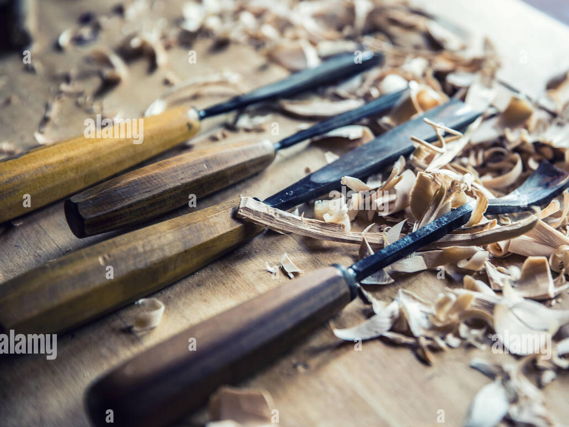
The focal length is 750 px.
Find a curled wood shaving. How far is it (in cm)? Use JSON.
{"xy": [240, 416], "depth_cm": 29.1}
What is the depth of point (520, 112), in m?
0.44
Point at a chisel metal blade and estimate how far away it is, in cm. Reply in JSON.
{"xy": [375, 153], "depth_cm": 39.5}
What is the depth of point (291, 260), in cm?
35.9
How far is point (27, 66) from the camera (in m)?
0.48
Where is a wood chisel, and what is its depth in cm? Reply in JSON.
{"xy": [236, 343], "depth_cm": 28.8}
